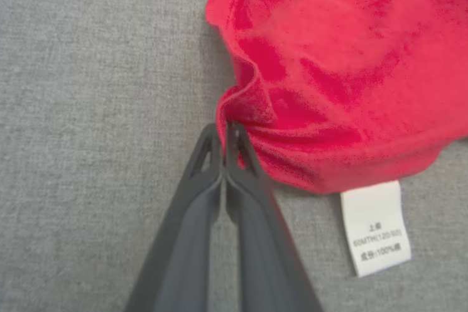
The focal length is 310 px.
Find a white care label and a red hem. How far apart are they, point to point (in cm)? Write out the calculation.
White care label: at (374, 227), depth ≈ 11.9 cm
Red hem: at (252, 112), depth ≈ 11.7 cm
Offset in the image plane ≈ 6.7 cm
Depth offset = 11.9 - 11.7 = 0.2 cm
Straight-line distance = sqrt(offset in the image plane^2 + depth offset^2) = sqrt(6.7^2 + 0.2^2) = 6.7 cm
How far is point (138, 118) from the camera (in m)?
0.124
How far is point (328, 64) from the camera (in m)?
0.127
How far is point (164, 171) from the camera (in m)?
0.117
